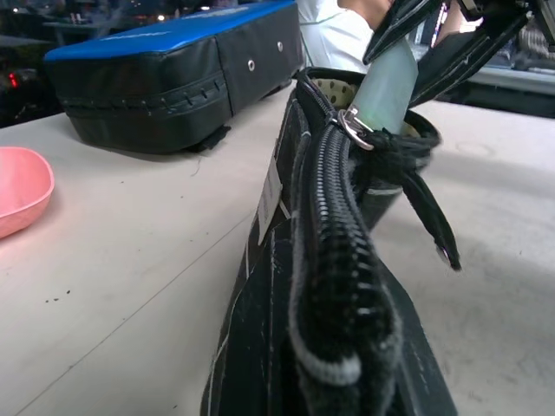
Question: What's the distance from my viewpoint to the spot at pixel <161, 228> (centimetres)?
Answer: 27.9cm.

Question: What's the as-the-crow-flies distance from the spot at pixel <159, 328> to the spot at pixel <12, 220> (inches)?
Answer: 6.0in.

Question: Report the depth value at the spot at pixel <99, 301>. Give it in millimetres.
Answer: 212mm.

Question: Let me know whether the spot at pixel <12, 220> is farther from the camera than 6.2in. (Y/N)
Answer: Y.

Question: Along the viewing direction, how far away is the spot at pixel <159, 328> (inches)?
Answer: 7.7in.

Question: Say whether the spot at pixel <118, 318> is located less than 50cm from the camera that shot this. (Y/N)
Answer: Y.

